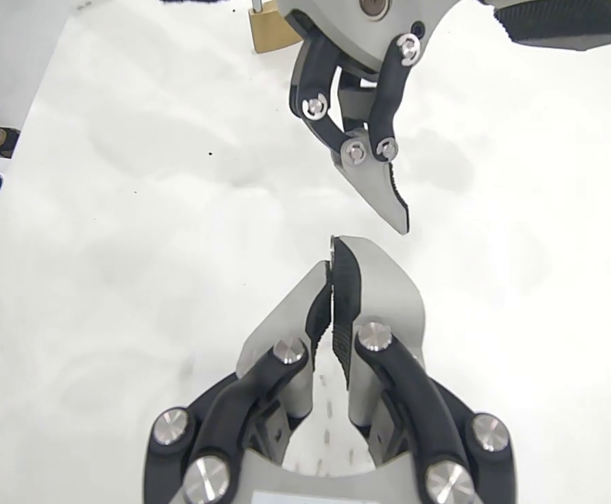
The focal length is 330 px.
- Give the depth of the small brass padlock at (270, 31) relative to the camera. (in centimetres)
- approximately 24.5 cm
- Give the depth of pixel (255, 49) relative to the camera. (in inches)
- approximately 10.0 in
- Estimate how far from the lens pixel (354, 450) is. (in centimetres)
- approximately 16.6 cm
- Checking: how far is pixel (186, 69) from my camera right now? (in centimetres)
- approximately 25.3 cm
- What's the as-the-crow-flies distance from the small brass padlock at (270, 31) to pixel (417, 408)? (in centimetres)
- approximately 27.0 cm
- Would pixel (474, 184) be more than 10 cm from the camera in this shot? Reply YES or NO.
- YES
